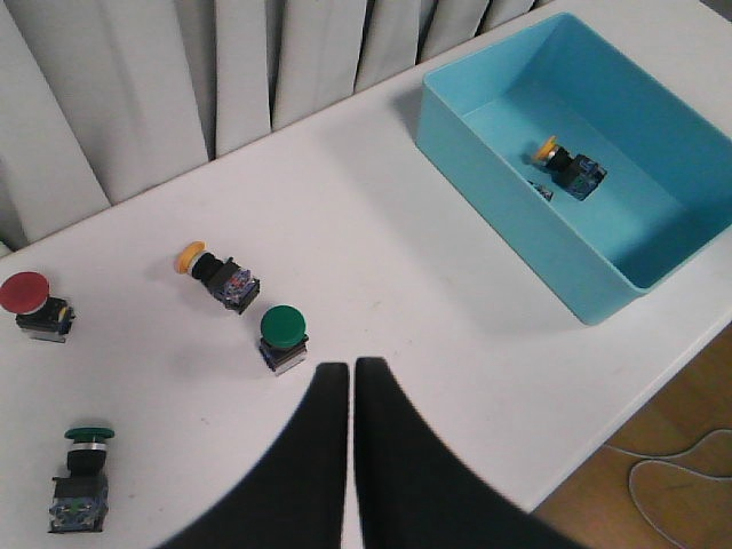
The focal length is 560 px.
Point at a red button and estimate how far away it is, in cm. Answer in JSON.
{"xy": [29, 303], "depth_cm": 46.7}
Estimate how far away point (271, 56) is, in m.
0.59
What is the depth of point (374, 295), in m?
0.59
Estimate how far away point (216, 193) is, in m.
0.63
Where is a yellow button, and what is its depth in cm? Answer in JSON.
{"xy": [214, 269], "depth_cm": 55.0}
